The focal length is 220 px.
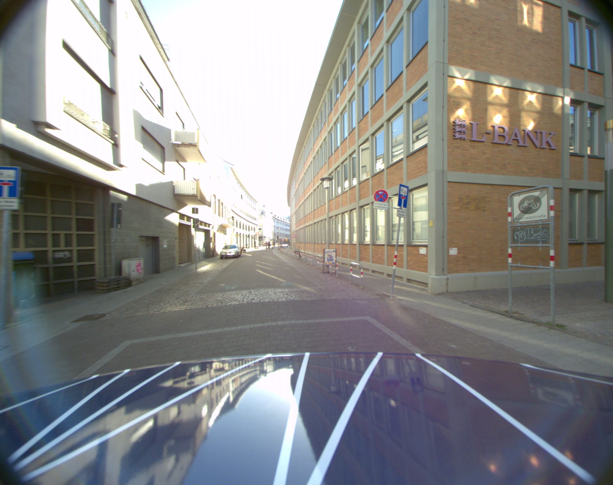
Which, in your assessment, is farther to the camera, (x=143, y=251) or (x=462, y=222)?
(x=143, y=251)

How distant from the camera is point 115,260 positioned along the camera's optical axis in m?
7.84

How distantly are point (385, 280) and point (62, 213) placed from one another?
37.5ft

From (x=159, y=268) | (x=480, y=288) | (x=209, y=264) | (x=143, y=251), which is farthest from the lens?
(x=209, y=264)

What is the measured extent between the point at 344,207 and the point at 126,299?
11.2 meters

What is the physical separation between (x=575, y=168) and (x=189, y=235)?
20.8 metres

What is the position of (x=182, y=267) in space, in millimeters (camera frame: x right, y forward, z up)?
(-8466, 14540, -1488)

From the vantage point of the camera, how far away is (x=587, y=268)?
26.4 feet

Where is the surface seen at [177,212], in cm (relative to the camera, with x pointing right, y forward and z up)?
(-820, 1359, 203)

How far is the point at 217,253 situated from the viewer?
25.9 meters

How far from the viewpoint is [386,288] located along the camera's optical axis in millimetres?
8079

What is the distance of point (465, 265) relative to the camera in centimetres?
677

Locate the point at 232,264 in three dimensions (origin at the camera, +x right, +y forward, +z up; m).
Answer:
(-5.79, 16.57, -1.47)

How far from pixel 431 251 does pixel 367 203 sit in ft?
15.0

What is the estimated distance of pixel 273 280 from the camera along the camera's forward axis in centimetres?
938

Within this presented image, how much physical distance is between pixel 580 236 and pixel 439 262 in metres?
6.49

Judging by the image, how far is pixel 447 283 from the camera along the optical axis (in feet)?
21.1

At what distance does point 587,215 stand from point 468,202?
18.5 feet

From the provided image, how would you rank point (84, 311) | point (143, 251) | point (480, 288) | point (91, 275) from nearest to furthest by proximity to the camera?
point (84, 311)
point (480, 288)
point (91, 275)
point (143, 251)

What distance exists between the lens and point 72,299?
6787mm

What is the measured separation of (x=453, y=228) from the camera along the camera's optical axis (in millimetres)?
6653

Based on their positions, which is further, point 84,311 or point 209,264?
point 209,264
